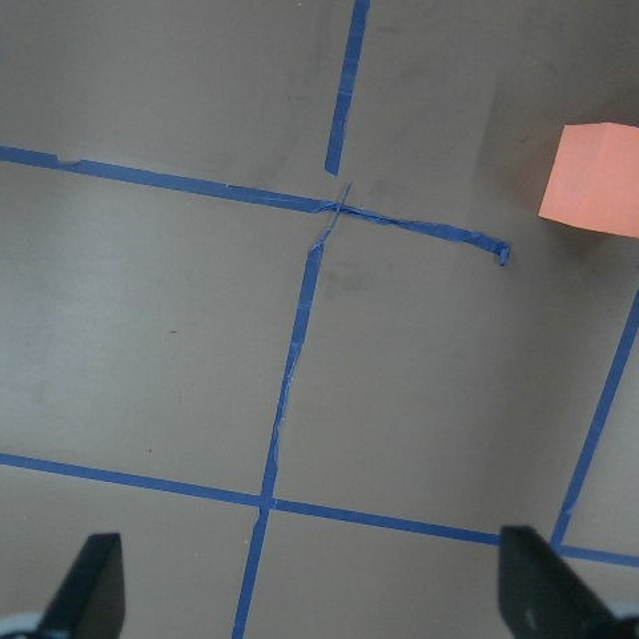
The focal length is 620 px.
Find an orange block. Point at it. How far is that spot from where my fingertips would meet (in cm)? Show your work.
Where the fingertips would meet: pixel (306, 544), depth ≈ 16.0 cm
Orange block: pixel (618, 173), depth ≈ 36.3 cm
Ahead = object depth - fingertip depth = 36.3 - 16.0 = 20.3 cm
Right of the fingertips ≈ 19.9 cm
Down from the fingertips ≈ -14.5 cm
Distance = √(ahead² + right² + down²) = √(20.3² + 19.9² + (-14.5)²) = 31.9 cm
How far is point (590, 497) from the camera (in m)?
0.49
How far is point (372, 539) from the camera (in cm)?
50.4
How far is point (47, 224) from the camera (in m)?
0.44
